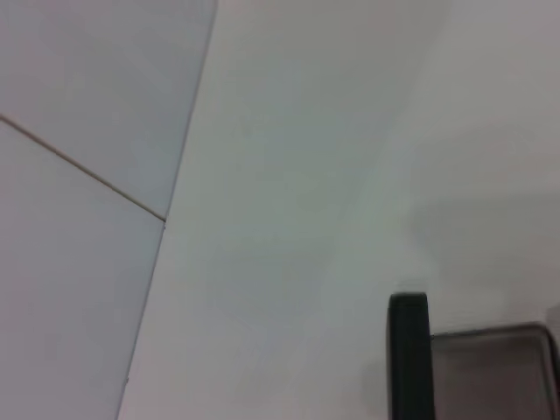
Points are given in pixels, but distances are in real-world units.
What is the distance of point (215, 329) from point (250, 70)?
0.881ft

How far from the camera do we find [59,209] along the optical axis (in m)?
0.387

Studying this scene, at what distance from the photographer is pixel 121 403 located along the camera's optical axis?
414mm

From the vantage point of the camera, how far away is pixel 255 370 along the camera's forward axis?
0.365 metres

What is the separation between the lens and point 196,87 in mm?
538

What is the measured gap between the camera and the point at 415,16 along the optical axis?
43.9 cm

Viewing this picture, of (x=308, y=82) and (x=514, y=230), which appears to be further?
(x=308, y=82)

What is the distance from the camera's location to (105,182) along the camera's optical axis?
1.393ft

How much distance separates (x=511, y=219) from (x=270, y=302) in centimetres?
16.9

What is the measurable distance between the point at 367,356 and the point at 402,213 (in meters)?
0.095

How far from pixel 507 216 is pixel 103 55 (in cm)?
33.5

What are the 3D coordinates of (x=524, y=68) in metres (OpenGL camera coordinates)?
(0.163, 0.094, -0.350)

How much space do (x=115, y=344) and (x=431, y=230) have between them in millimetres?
248

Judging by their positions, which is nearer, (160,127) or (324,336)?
(324,336)

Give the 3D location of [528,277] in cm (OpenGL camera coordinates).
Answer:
(13.7, -3.5, -28.9)

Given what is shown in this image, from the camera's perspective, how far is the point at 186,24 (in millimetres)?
545

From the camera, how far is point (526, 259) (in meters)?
0.294

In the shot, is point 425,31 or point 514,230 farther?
point 425,31

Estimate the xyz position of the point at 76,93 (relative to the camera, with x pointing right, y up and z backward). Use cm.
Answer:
(-15.3, 9.3, -41.7)

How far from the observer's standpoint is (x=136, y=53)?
0.477 metres

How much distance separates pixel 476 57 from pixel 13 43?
32.6 centimetres
